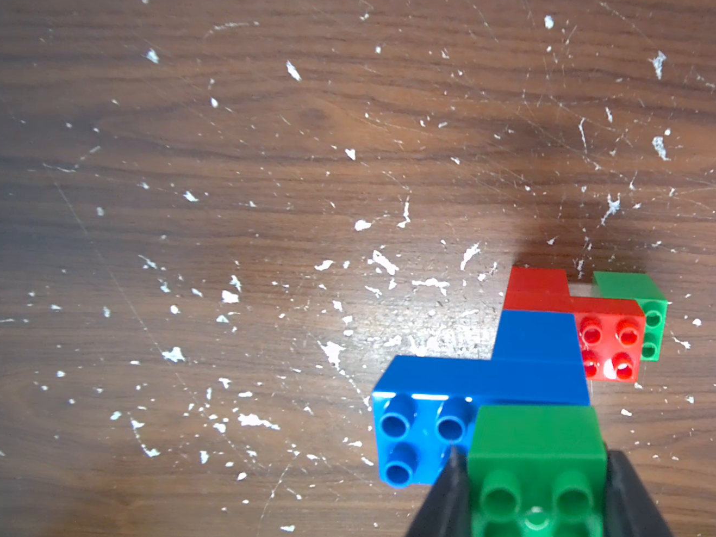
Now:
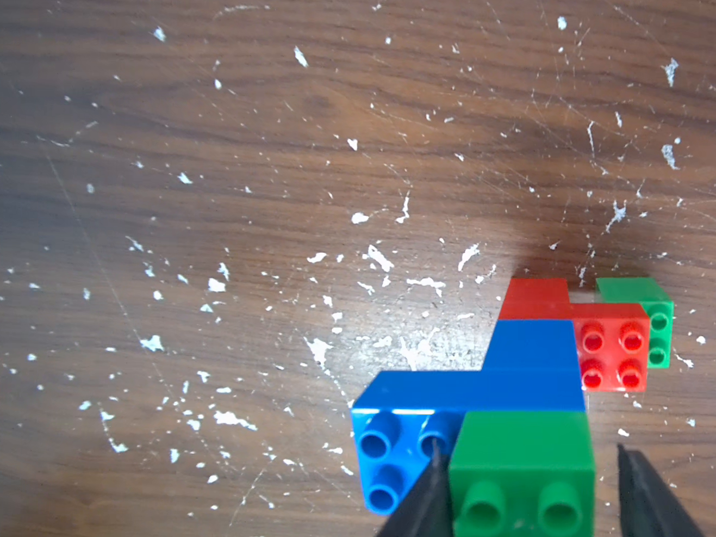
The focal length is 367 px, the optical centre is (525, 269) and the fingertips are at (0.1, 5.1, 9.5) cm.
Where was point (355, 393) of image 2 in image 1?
[370, 389]
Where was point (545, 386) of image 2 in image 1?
[551, 375]
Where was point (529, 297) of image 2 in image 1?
[531, 288]
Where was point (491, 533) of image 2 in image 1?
[507, 518]
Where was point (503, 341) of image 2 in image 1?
[509, 332]
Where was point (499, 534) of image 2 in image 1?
[515, 519]
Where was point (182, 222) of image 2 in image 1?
[191, 239]
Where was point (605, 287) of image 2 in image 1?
[602, 281]
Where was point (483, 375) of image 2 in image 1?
[492, 363]
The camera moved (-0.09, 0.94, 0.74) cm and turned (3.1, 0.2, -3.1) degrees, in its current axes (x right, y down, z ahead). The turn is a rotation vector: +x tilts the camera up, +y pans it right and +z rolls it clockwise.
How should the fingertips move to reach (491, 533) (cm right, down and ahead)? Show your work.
Same point in image 1: (507, 518)
Lens distortion: small, but non-square pixels can throw off triangulation
Estimated depth ≈ 7.5 cm
Right of the camera ≈ -0.7 cm
Down from the camera ≈ 5.1 cm
From the fingertips = (right, down, depth) - fingertips = (-0.7, 5.1, 7.5) - (0.1, 5.1, 9.5) = (-0.8, 0.0, -2.0) cm
Between the fingers? yes
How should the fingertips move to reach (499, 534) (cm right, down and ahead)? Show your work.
Same point in image 1: (515, 519)
Lens distortion: small, but non-square pixels can throw off triangulation
Estimated depth ≈ 7.8 cm
Right of the camera ≈ -0.6 cm
Down from the camera ≈ 5.2 cm
From the fingertips = (right, down, depth) - fingertips = (-0.6, 5.2, 7.8) - (0.1, 5.1, 9.5) = (-0.7, 0.1, -1.7) cm
Between the fingers? yes
